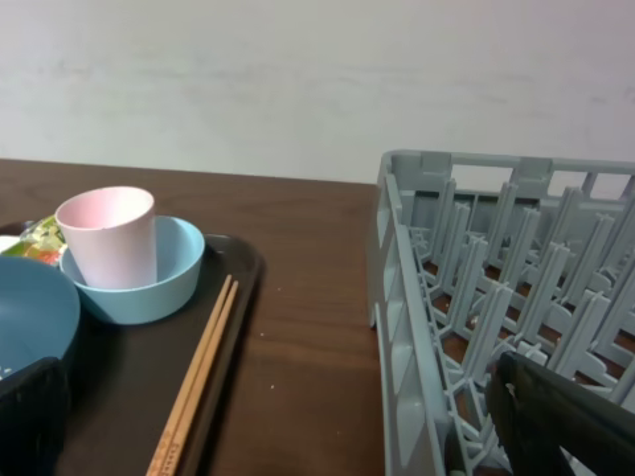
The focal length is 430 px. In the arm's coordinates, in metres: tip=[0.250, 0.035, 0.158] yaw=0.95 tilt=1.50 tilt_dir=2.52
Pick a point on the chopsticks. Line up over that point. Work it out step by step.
Chopsticks: pixel (199, 370)
Where the gripper would land: below the image
Gap right in the image ~ -0.056 m
Gap up in the image ~ 0.158 m
Image right, in the arm's axes = (cos(yaw), sin(yaw)) = (cos(0.95), sin(0.95)) = (0.582, 0.813)
Image up, in the arm's axes = (-sin(yaw), cos(yaw)) = (-0.813, 0.582)
Move = gap right * image right + gap up * image up = -0.056 * (0.582, 0.813) + 0.158 * (-0.813, 0.582) = (-0.161, 0.046) m
New position = tip + move = (0.250, 0.035) + (-0.161, 0.046) = (0.089, 0.081) m
Length of the move = sqrt((-0.161)**2 + 0.046**2) = 0.167 m
Lined up already (within 0.02 m)? 0.167 >= 0.02, so no
